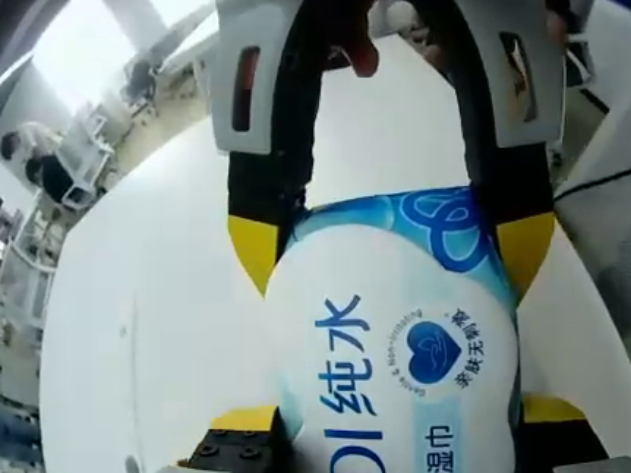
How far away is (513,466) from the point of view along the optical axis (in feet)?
0.183

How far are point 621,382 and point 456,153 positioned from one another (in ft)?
0.987

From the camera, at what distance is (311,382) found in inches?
3.26

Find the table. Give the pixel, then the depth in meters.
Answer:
[155, 321], 0.392 meters

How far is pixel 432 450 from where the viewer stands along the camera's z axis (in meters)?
0.065

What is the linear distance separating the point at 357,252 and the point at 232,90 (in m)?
0.064

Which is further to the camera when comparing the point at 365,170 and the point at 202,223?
the point at 202,223

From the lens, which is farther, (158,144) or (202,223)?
(158,144)

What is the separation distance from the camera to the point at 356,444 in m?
0.073

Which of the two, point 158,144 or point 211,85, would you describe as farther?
point 158,144

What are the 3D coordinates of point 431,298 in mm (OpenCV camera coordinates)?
(30, 16, 76)

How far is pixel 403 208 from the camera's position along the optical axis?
0.090 metres

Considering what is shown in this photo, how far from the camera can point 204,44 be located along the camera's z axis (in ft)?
5.726

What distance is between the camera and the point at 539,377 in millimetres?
178

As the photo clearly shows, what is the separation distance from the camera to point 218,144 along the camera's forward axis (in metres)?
0.097

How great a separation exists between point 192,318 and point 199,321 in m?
0.015

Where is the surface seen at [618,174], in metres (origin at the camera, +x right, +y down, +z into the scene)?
(0.233, -0.059, 0.154)

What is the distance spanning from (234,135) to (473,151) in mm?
73
